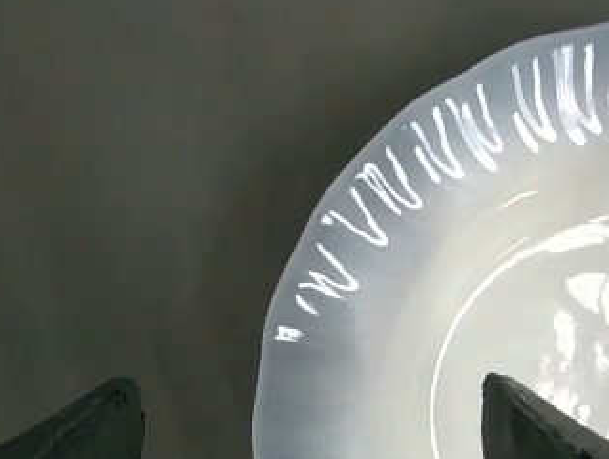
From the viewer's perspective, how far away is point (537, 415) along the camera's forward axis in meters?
0.116

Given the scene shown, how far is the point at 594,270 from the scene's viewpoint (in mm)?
227

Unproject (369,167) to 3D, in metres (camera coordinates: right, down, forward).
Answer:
(0.017, -0.016, 0.196)

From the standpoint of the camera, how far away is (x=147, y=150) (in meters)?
0.229

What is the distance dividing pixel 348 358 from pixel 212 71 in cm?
9.7

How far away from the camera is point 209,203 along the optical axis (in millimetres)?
228

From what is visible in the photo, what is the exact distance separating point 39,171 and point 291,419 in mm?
108

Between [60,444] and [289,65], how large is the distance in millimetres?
155

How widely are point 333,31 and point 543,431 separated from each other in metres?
0.157

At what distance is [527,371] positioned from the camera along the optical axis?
225 millimetres

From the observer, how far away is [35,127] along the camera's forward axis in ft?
0.747

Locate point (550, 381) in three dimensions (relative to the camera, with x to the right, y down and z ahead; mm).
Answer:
(76, 47, 225)

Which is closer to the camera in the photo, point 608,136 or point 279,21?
point 608,136

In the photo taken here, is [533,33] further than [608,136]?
Yes

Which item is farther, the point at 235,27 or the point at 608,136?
the point at 235,27

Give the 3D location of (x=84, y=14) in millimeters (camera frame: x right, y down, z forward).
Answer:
(-66, -64, 232)

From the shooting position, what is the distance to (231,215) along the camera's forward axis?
22.8cm

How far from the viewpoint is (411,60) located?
0.771ft

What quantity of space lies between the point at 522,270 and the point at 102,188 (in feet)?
0.424

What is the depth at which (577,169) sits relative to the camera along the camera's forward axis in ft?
0.710

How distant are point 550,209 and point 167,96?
0.120m
